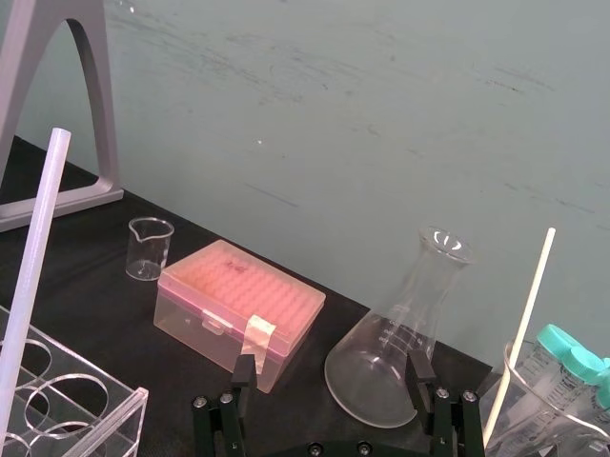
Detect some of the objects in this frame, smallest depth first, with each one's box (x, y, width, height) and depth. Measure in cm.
1. white plastic rod: [0, 129, 71, 327], 14.7 cm
2. small glass beaker: [481, 342, 129, 115], 25.1 cm
3. pink pipette tip box: [154, 241, 171, 151], 28.0 cm
4. glass Erlenmeyer flask: [325, 228, 147, 200], 28.4 cm
5. gray plastic stand: [0, 0, 123, 232], 29.4 cm
6. small glass beaker: [126, 217, 48, 64], 32.8 cm

